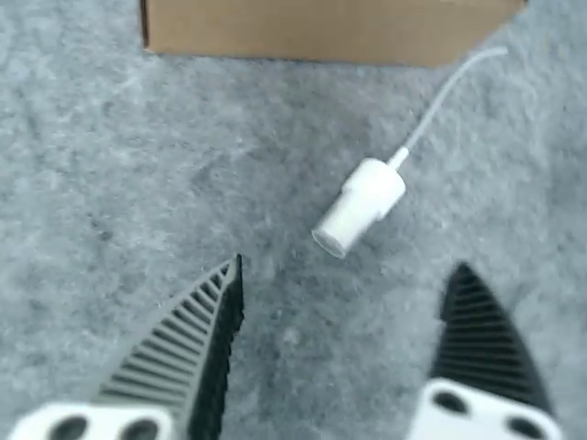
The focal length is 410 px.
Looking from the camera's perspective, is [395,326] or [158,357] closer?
[158,357]

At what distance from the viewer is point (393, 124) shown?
0.596 feet

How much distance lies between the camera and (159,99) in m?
0.165

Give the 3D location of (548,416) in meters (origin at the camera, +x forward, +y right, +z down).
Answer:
(0.074, 0.046, 0.035)

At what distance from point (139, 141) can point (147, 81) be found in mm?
25

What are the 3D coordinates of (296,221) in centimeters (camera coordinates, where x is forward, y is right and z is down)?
(16.8, 0.1, -0.1)

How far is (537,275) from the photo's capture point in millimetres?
187

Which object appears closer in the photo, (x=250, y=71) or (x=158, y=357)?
(x=158, y=357)

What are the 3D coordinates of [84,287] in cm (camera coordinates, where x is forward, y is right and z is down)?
(15.0, -7.5, 2.3)

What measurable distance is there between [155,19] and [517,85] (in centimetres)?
16.1

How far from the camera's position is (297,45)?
174 millimetres

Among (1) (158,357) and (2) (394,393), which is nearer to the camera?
(1) (158,357)

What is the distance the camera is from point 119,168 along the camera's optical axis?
0.158m

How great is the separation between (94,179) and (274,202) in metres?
0.068

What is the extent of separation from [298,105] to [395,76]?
0.047m

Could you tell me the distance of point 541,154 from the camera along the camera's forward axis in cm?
19.4

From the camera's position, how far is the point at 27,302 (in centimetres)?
14.6

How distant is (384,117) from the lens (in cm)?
18.1

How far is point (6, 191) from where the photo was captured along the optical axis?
0.150 meters

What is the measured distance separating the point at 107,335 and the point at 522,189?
0.608 feet

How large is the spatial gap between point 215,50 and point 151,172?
0.183 ft
